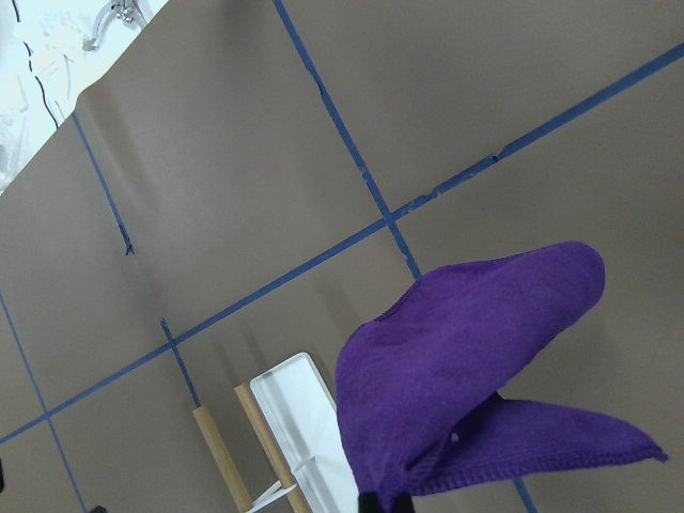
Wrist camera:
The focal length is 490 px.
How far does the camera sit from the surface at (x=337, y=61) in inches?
Looking through the camera, the surface at (x=337, y=61) is about 22 inches away.
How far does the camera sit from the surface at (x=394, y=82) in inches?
Looking through the camera, the surface at (x=394, y=82) is about 20 inches away.
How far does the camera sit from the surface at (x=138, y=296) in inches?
Looking through the camera, the surface at (x=138, y=296) is about 30 inches away.
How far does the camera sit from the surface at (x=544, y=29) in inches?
Looking through the camera, the surface at (x=544, y=29) is about 17 inches away.
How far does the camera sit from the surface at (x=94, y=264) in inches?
Looking through the camera, the surface at (x=94, y=264) is about 32 inches away.
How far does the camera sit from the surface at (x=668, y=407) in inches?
Looking through the camera, the surface at (x=668, y=407) is about 17 inches away.
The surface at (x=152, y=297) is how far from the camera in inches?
As far as I can tell, the surface at (x=152, y=297) is 29 inches from the camera.
